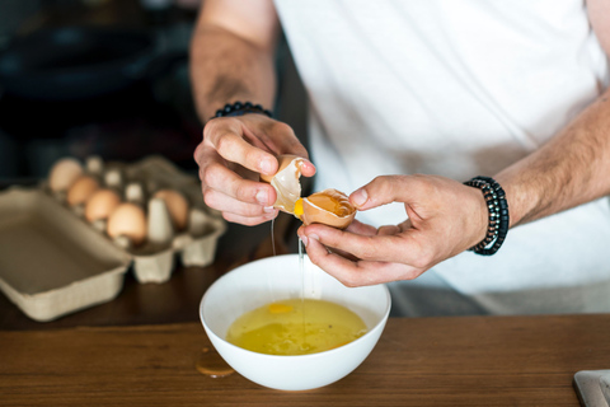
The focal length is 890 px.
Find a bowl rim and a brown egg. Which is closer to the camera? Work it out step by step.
Bowl rim: at (306, 355), depth: about 65.7 cm
Brown egg: at (325, 209), depth: about 73.0 cm
Compare the depths: 65.7 < 73.0
Closer to the camera: bowl rim
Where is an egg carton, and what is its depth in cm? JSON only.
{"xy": [158, 215], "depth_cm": 94.3}
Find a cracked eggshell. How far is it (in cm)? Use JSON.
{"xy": [286, 182], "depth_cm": 76.3}
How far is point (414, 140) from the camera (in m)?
0.961
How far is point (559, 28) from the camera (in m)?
0.871
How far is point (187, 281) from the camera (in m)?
0.919
